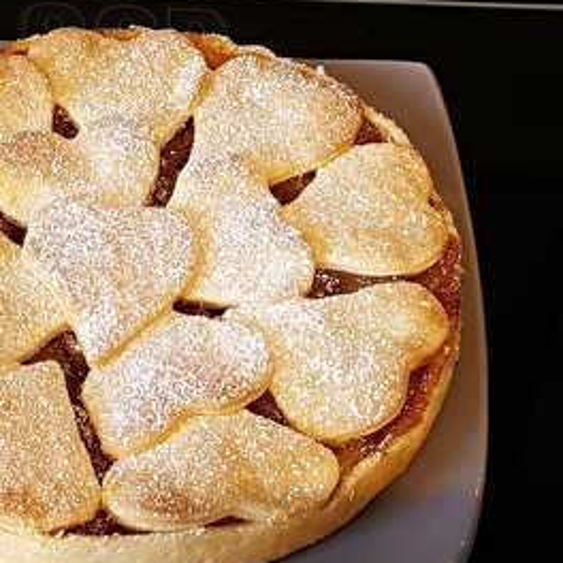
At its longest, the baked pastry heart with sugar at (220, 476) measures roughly 0.082 metres.
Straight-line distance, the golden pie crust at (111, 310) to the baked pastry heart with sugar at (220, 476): 0.089 metres.
